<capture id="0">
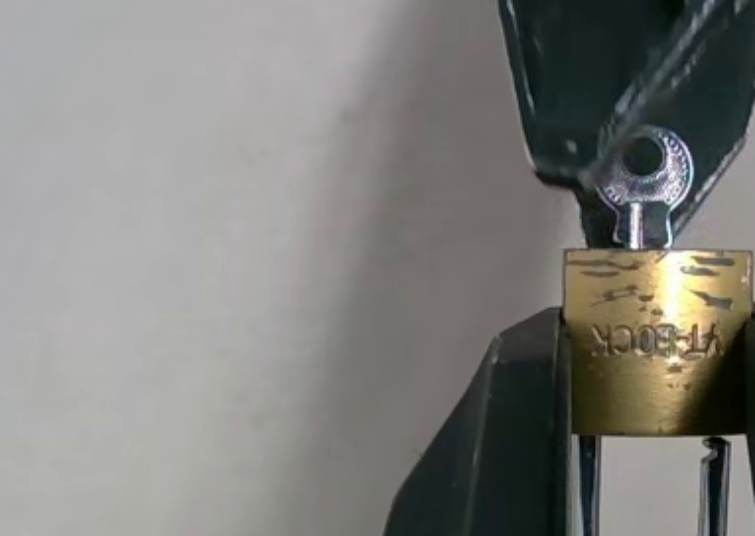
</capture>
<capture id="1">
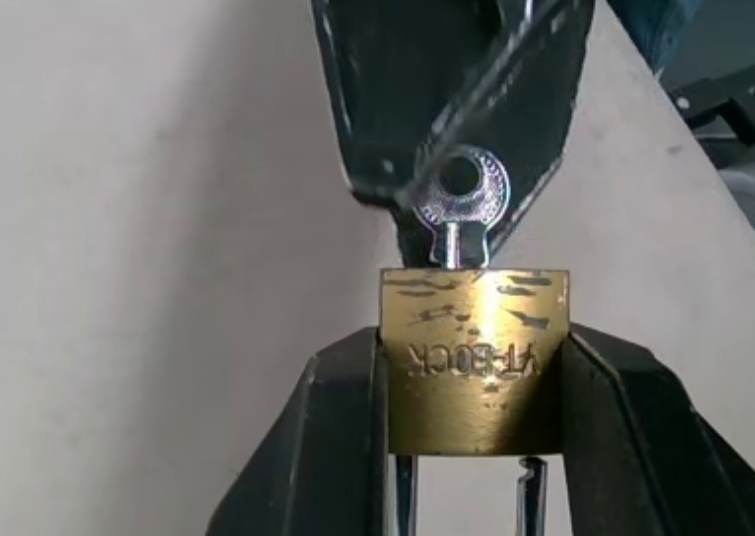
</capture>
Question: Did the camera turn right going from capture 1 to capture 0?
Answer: No

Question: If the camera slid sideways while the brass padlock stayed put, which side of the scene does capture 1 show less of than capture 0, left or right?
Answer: Left

